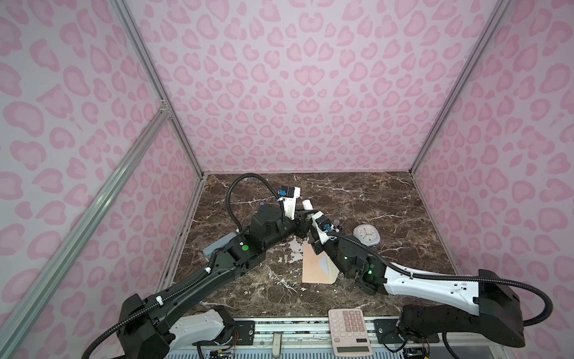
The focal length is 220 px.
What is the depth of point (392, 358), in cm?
70.6
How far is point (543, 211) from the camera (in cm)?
63.3
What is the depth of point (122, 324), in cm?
37.5
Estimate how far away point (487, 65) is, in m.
0.794
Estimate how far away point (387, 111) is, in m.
1.005
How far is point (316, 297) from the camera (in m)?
0.823
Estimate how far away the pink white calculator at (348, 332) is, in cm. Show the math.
Actual size: about 12.4 cm
Edge pixels: (330, 335), (367, 330)
Size in the image = sqrt((367 - 330)^2 + (335 - 330)^2) = 37 px
Depth = focal length * actual size / size in the image = 220 * 12.4 / 37 = 73.7 cm
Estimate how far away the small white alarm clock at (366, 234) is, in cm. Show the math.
Actual size: about 10.9 cm
Edge pixels: (357, 224), (376, 243)
Size in the image = sqrt((376 - 357)^2 + (243 - 224)^2) = 27 px
Depth = focal length * actual size / size in the image = 220 * 10.9 / 27 = 88.8 cm
